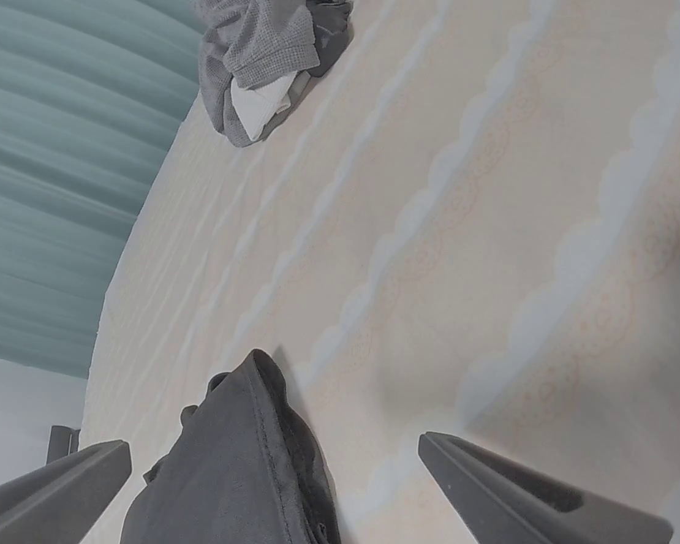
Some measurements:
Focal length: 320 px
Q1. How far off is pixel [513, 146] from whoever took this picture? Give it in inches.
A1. 5.1in

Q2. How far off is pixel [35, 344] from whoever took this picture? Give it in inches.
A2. 62.6in

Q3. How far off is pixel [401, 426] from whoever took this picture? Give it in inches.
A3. 4.9in

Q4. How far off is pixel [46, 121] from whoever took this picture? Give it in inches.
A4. 38.8in

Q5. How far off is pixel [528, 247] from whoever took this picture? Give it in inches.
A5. 4.5in

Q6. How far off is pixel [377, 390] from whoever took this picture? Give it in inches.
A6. 5.5in

